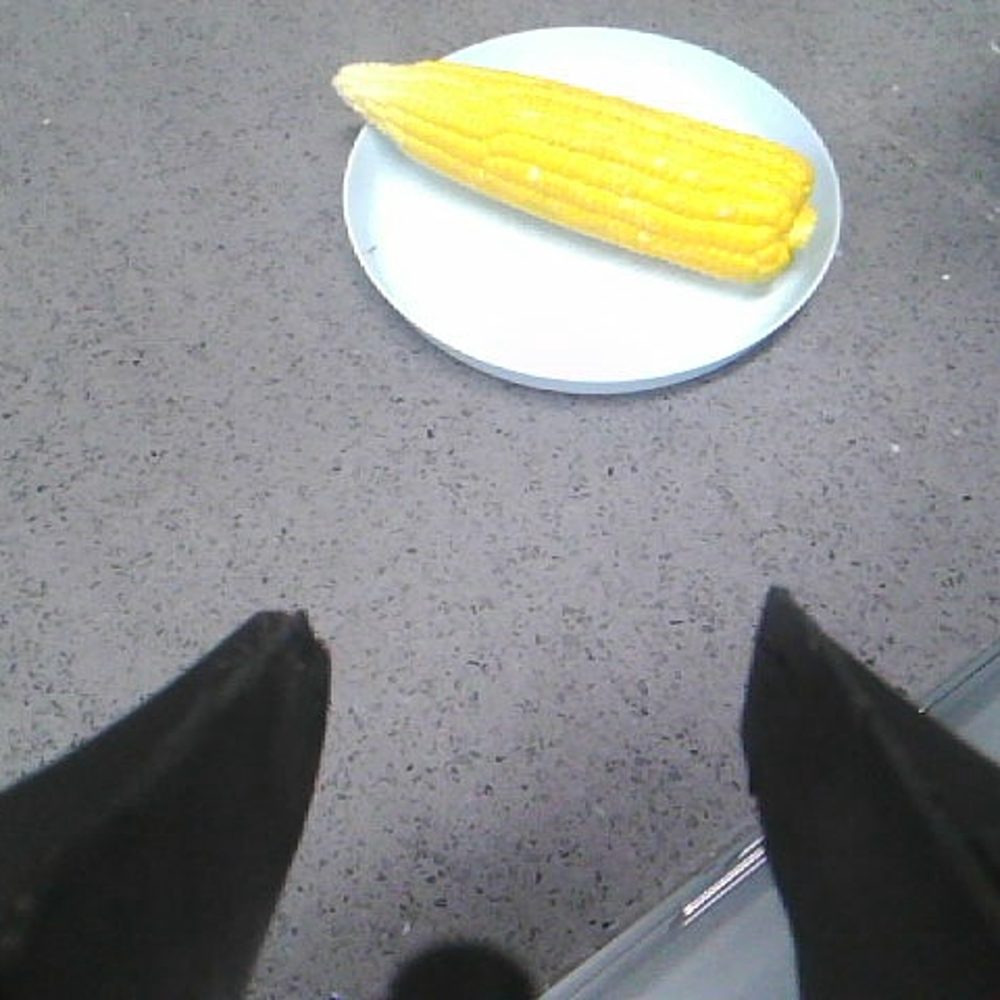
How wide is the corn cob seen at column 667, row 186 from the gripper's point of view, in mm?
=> approx. 46mm
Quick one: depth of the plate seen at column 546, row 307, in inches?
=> approx. 14.5in
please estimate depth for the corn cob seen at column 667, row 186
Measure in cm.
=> approx. 34.7cm
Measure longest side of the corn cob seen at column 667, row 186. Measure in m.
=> approx. 0.181m
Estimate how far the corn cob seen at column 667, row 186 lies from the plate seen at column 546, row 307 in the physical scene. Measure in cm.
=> approx. 5.9cm
